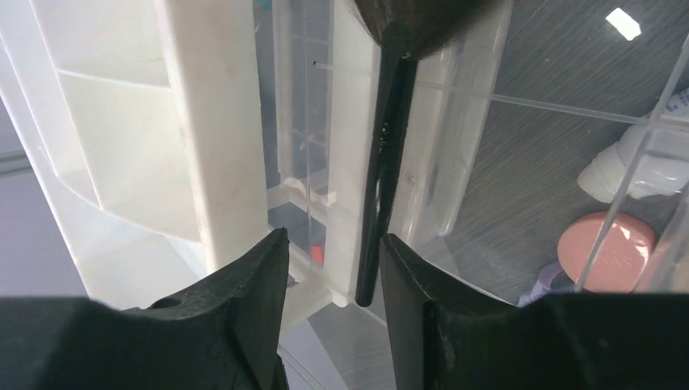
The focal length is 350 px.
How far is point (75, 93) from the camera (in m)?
0.13
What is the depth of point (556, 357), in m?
0.04
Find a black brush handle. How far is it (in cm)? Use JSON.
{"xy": [398, 64], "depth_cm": 13.5}
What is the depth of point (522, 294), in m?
0.29
